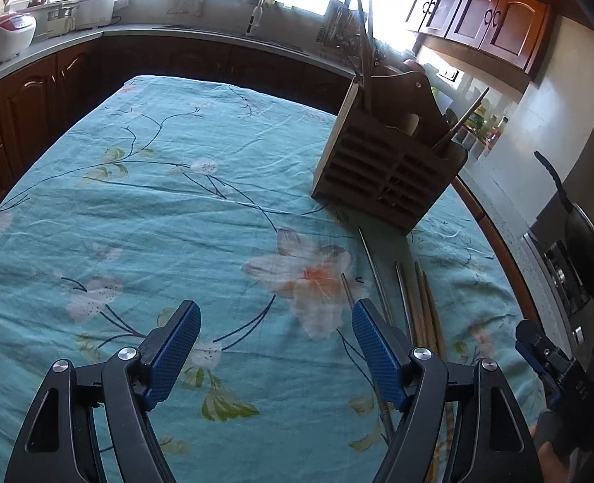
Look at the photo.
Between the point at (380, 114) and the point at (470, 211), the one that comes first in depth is the point at (380, 114).
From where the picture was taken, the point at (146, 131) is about 27.0 centimeters away.
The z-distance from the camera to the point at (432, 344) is 21.2 centimeters.
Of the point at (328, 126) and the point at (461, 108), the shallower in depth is the point at (328, 126).
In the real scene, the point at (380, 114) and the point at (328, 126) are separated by 23.2 centimeters, point to point.
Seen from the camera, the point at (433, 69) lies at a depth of 132.1 centimeters.
